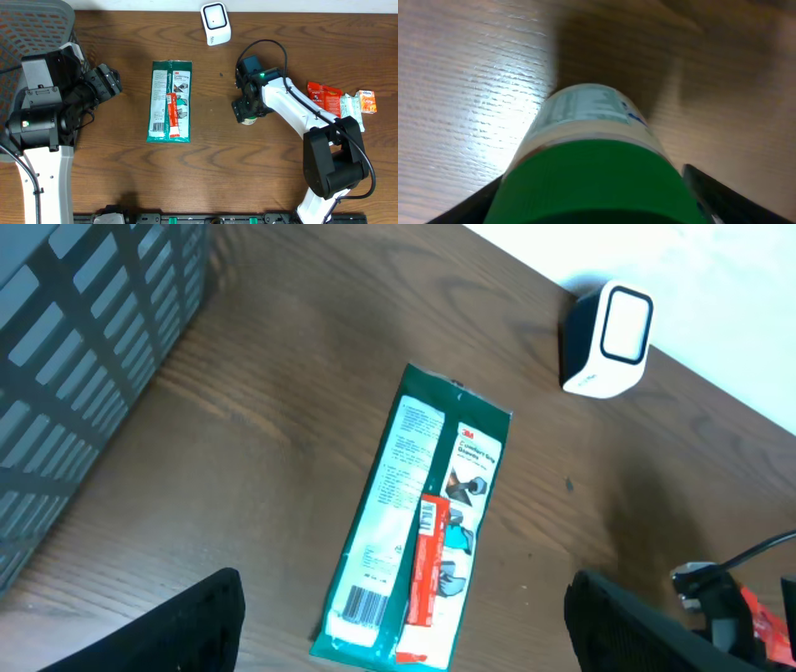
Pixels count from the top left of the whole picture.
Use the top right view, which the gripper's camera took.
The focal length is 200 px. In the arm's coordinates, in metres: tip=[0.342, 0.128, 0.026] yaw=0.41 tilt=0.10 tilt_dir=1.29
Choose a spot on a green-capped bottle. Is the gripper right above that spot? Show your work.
Green-capped bottle: pixel (597, 168)
Going straight down, the gripper lands at: (591, 145)
Gap right in the image: about -0.001 m
Gap up in the image: about 0.033 m (measured parallel to the ground, though from here the point appears below the landing spot)
Image right, in the arm's axes = (cos(yaw), sin(yaw)) = (cos(0.41), sin(0.41)) = (0.917, 0.399)
Image up, in the arm's axes = (-sin(yaw), cos(yaw)) = (-0.399, 0.917)
Move = gap right * image right + gap up * image up = -0.001 * (0.917, 0.399) + 0.033 * (-0.399, 0.917) = (-0.014, 0.030) m
New position = tip + move = (0.342, 0.128) + (-0.014, 0.030) = (0.328, 0.158) m
Length of the move = sqrt((-0.014)^2 + 0.030^2) = 0.033 m
Lined up (within 0.02 m)? 0.033 >= 0.02, so no
